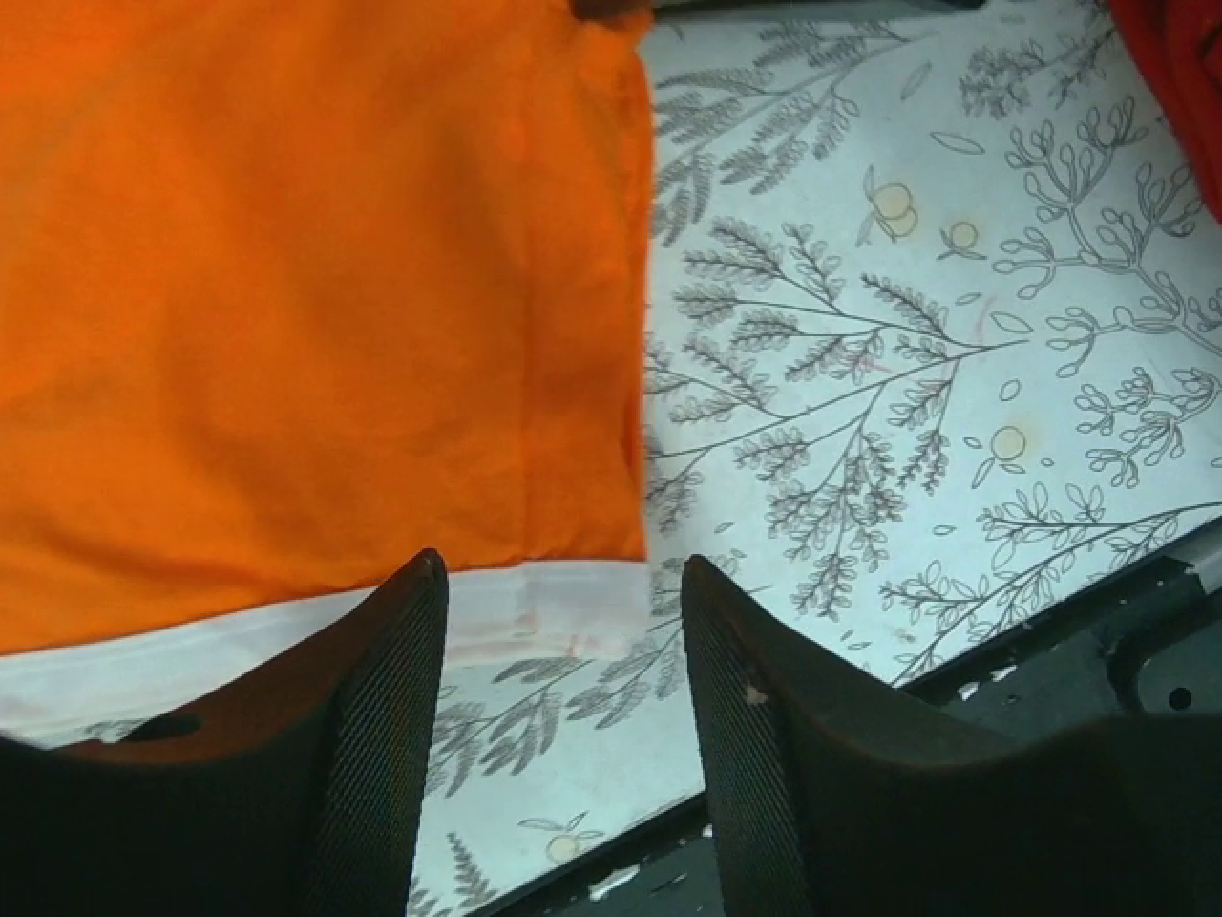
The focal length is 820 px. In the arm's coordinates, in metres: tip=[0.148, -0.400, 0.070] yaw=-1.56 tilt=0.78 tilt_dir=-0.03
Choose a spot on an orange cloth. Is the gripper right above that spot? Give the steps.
Orange cloth: pixel (245, 358)
Spot straight below the gripper: (561, 529)
Error right in the image ≈ -0.072 m
Error up in the image ≈ 0.040 m
Image right, in the arm's axes = (cos(yaw), sin(yaw)) = (cos(-1.56), sin(-1.56)) = (0.011, -1.000)
Image up, in the arm's axes = (-sin(yaw), cos(yaw)) = (1.000, 0.011)
Move = error right × image right + error up × image up = -0.072 × (0.011, -1.000) + 0.040 × (1.000, 0.011) = (0.039, 0.072) m
Target = tip + move = (0.148, -0.400) + (0.039, 0.072) = (0.187, -0.328) m
Distance to move = √(0.039² + 0.072²) = 0.082 m
Lined up (within 0.02 m)? 0.082 ≥ 0.02, so no
